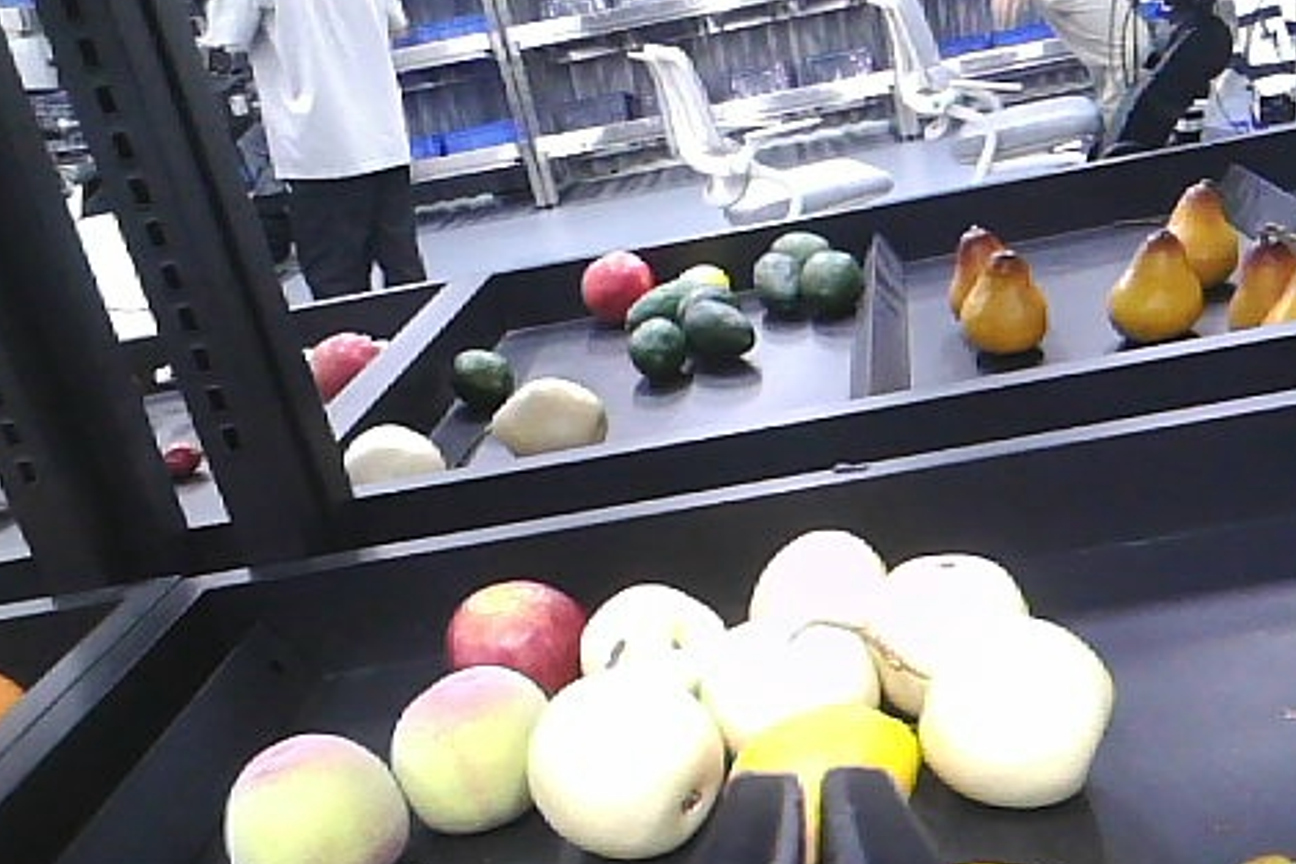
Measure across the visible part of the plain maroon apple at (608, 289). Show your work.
Physical span ≈ 8.4 cm
Edge pixels: (589, 312), (637, 255)
Span in the image = √((637 − 589)² + (312 − 255)²) = 75 px
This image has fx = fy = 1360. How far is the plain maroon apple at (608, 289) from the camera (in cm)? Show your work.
Depth = focal length × physical span / span in the image = 1360 × 8.4 / 75 = 152.3 cm
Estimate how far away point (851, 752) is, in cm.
56.3
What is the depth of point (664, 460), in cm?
90.7
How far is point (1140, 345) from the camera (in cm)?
114.9
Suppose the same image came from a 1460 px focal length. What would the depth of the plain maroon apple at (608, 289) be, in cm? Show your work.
Depth = focal length × physical span / span in the image = 1460 × 8.4 / 75 = 163.5 cm
